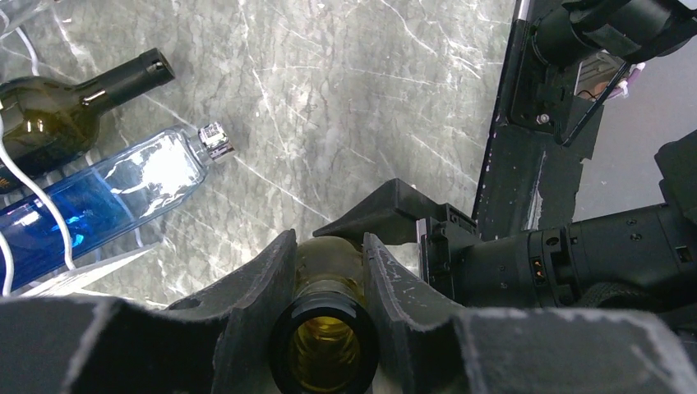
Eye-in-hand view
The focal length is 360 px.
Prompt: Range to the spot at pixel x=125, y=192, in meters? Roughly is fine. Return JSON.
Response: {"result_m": 0.29}

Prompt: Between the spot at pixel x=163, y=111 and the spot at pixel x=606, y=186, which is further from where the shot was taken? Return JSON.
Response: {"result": "spot at pixel x=606, y=186"}

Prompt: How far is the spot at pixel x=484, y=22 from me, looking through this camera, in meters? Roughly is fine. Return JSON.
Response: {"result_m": 0.39}

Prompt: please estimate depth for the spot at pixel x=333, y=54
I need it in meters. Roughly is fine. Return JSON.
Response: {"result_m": 0.38}

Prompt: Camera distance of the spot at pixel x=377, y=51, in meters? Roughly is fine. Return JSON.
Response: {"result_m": 0.38}

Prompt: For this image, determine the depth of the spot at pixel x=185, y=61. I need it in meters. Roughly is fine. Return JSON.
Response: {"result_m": 0.36}

